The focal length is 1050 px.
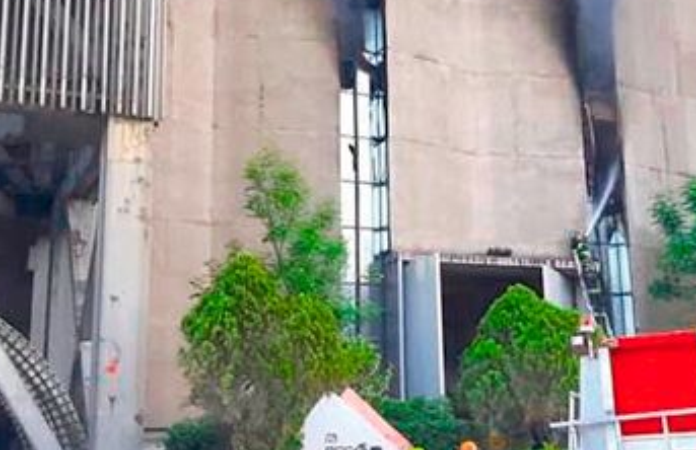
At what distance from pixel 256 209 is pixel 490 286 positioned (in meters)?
8.99

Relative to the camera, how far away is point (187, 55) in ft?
93.0

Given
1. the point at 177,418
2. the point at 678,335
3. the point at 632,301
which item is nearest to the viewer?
the point at 678,335

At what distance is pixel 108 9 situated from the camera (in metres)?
17.7

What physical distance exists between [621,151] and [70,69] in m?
19.2

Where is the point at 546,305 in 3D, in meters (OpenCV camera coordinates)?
(4.28, 1.73, 22.47)

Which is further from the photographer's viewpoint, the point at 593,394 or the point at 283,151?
the point at 283,151

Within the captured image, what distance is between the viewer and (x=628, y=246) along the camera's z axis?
3090 centimetres

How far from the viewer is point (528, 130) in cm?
3124

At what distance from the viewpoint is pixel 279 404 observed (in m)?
15.7

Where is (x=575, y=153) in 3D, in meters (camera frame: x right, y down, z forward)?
(6.89, -2.18, 31.40)

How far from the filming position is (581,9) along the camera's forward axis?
1284 inches

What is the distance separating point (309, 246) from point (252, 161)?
10.3 ft

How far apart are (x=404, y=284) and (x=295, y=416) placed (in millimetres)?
12501

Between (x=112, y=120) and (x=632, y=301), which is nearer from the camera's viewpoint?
(x=112, y=120)

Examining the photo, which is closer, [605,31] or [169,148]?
[169,148]

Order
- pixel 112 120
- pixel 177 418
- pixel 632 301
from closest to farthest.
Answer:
pixel 112 120, pixel 177 418, pixel 632 301

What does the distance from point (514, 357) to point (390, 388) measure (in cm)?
700

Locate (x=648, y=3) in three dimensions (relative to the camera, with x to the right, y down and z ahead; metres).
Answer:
(9.81, -7.26, 33.45)

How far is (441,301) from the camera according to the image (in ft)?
95.2

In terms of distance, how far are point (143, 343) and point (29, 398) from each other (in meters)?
1.84

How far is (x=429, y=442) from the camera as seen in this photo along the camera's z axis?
23.3m

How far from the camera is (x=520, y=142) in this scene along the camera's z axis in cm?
3108
